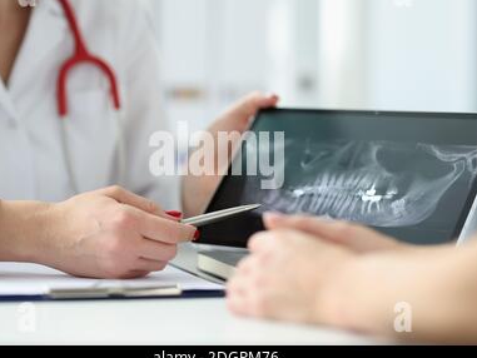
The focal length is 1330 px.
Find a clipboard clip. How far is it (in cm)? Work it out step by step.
Location: (115, 292)
Opposite edges: (46, 294), (182, 291)
Span in pixels = √((182 − 46)² + (294 − 291)²) = 136 px
True span ≈ 11.6 cm
Distance = focal length × true span ÷ span in pixels = 1330 × 11.6 ÷ 136 = 113.4 cm
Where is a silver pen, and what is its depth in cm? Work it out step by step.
Location: (219, 215)
Opposite edges: (183, 223), (261, 205)
Span in pixels = √((261 − 183)² + (223 − 205)²) = 80 px
True span ≈ 7.5 cm
Distance = focal length × true span ÷ span in pixels = 1330 × 7.5 ÷ 80 = 124.7 cm
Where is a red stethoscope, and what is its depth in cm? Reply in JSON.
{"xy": [61, 84], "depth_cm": 167.1}
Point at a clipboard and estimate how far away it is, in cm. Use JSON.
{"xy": [100, 291], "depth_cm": 113.0}
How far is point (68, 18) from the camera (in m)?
1.722
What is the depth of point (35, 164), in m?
1.662
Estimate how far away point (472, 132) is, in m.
1.236
